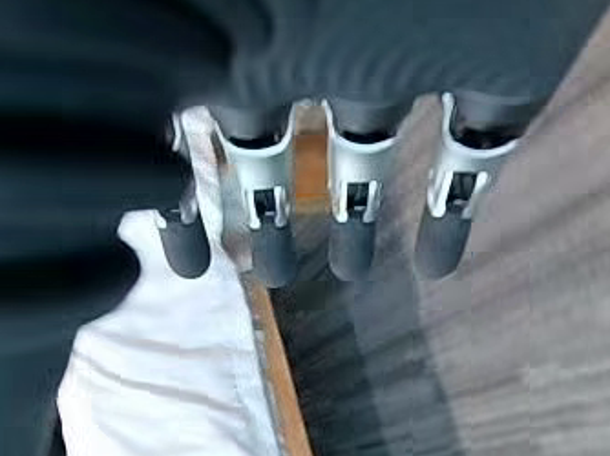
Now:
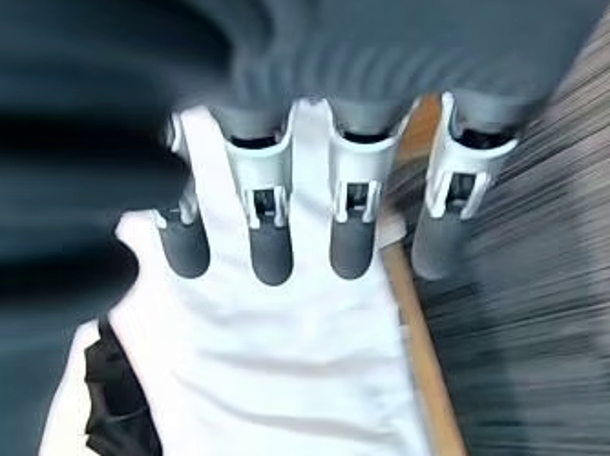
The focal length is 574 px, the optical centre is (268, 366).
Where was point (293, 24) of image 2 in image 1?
on the gripper
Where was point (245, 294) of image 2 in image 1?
hidden
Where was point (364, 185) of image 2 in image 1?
on the gripper
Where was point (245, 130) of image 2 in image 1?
on the gripper
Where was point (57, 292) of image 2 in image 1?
on the gripper
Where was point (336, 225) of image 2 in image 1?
on the gripper
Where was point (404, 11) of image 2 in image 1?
on the gripper
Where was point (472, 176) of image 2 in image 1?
on the gripper
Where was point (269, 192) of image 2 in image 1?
on the gripper
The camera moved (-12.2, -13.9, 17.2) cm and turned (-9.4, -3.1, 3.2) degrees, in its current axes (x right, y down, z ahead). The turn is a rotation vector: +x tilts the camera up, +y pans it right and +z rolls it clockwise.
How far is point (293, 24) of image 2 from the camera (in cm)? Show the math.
In image 1: it moves with the camera, so can't triangulate
Depth by eye ≈ 7.1 cm
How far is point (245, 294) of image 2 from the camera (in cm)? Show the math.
In image 1: hidden, so can't triangulate
Depth by eye ≈ 52.1 cm
